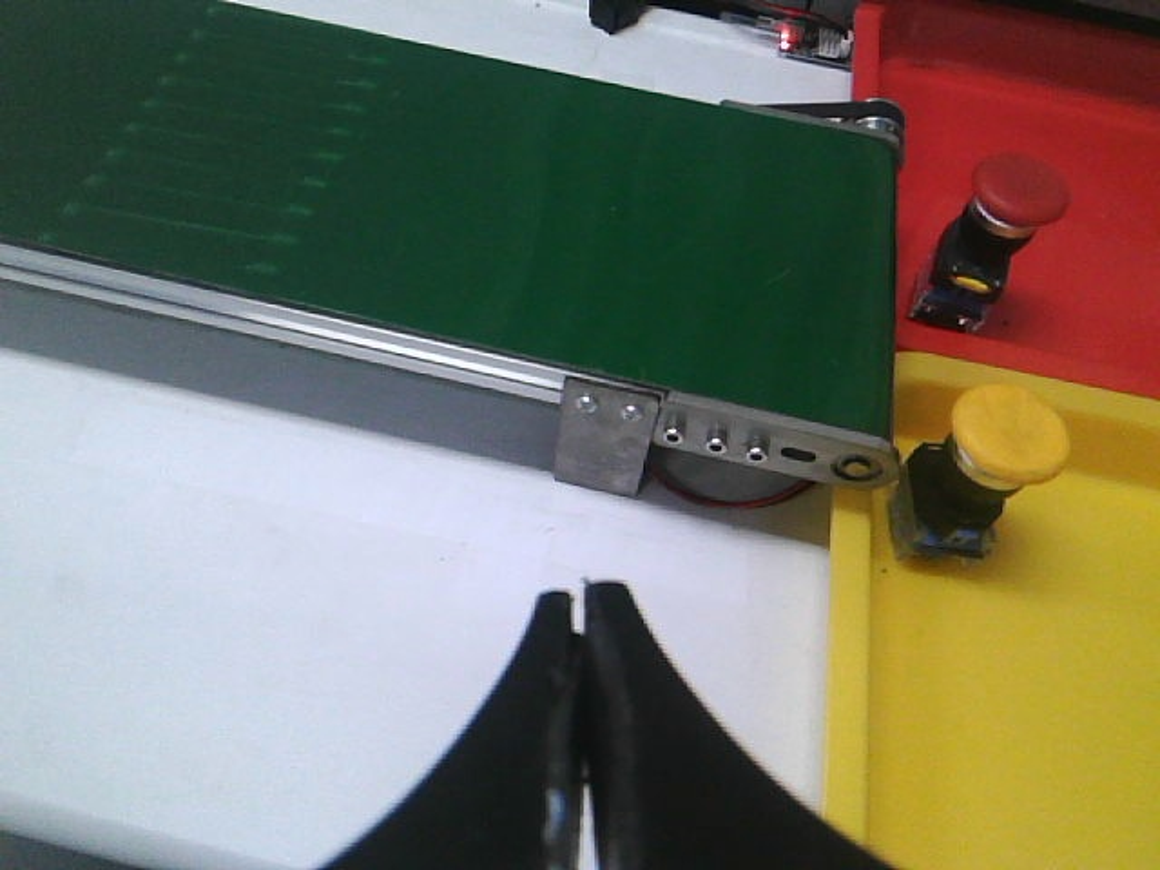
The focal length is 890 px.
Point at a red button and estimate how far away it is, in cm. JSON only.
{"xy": [1021, 191], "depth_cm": 35.5}
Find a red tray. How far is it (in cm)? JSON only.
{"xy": [985, 77], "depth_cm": 51.1}
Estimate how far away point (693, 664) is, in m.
0.319
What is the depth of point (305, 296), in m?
0.308
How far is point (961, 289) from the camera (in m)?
0.385
